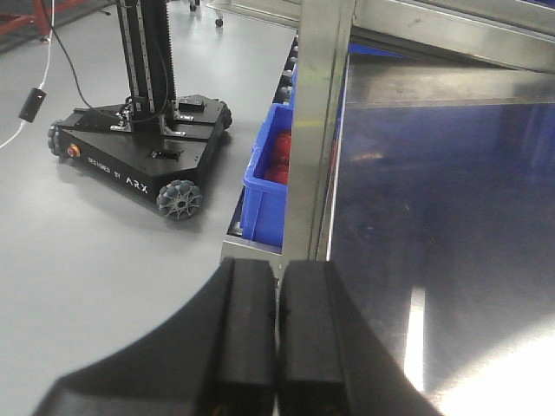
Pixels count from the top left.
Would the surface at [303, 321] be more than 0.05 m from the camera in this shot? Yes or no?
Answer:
yes
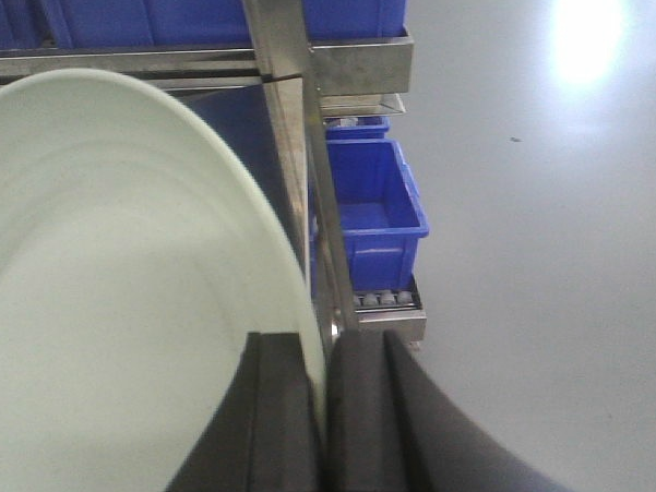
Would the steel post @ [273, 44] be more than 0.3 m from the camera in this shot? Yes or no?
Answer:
yes
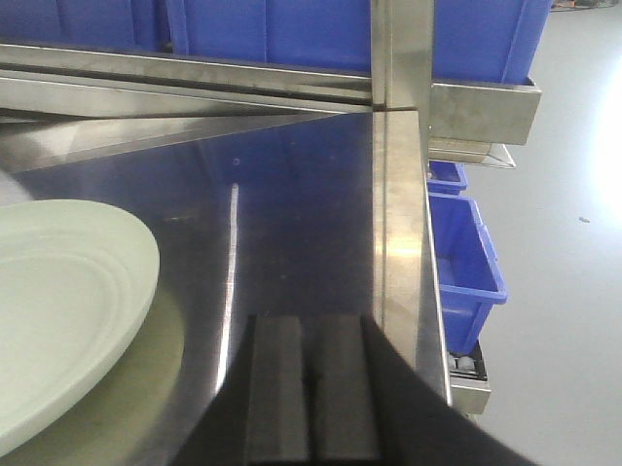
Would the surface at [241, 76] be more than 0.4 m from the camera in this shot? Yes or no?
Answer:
yes
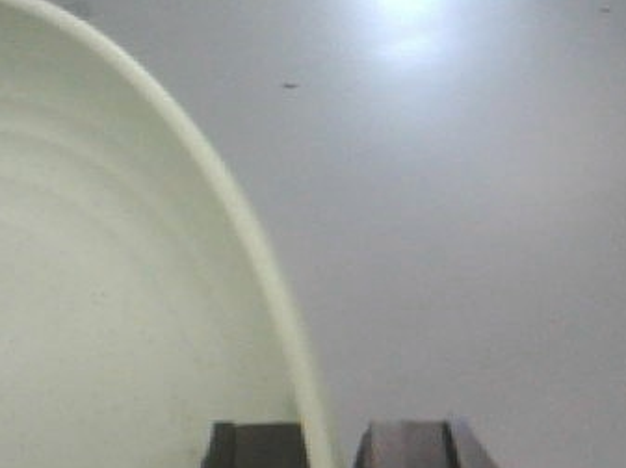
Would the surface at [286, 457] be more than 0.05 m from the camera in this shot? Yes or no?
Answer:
yes
